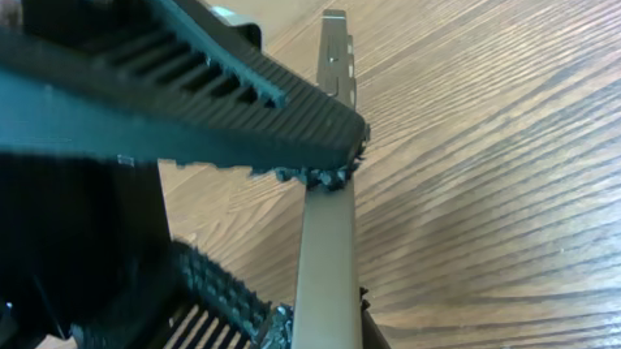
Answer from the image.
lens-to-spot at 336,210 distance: 3 in
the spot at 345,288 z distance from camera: 3 in
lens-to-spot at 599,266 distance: 7 in
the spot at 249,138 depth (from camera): 3 in
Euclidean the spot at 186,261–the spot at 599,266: 7 in
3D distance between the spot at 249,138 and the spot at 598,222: 8 in
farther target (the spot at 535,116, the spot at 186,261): the spot at 535,116
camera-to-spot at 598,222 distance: 8 in
